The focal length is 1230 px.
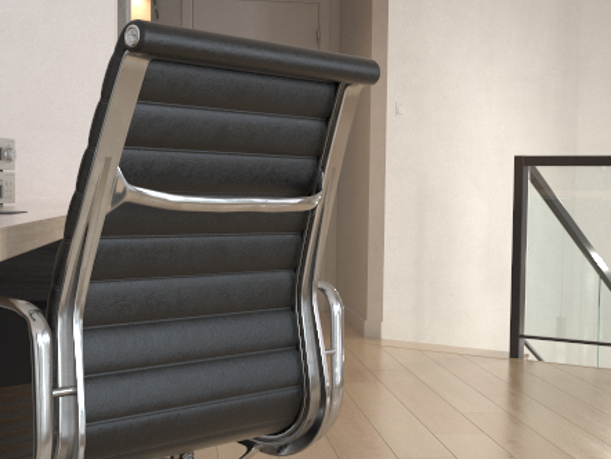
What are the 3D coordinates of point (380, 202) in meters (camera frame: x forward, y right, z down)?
(6.75, 0.42, -0.15)

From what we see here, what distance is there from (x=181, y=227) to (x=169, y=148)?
0.12 meters

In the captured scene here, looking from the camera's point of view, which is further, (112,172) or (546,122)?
(546,122)

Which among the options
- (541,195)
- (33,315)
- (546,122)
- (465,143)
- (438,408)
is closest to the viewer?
(33,315)

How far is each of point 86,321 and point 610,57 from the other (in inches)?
293

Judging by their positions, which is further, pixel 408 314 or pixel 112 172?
pixel 408 314

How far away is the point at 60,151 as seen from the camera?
3.63 meters

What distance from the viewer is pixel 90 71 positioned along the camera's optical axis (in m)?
3.63

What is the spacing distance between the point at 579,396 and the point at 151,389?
3.53m

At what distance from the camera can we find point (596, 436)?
4.04 meters

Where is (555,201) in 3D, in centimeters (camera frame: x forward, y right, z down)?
(587, 121, -14)

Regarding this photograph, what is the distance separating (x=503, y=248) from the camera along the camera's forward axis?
25.4 feet

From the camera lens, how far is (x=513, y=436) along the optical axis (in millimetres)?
4035

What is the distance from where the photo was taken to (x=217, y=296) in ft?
5.64

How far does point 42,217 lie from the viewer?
2066 mm

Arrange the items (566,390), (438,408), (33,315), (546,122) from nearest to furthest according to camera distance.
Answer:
(33,315), (438,408), (566,390), (546,122)

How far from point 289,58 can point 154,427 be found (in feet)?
1.69

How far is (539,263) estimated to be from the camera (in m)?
5.92

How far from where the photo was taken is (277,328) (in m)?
1.81

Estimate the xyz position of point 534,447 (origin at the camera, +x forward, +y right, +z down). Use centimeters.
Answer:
(386, 73, 70)

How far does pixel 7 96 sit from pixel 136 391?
7.19 ft

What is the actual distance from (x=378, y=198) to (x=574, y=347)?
4.41ft

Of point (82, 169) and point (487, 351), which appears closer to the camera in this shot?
point (82, 169)
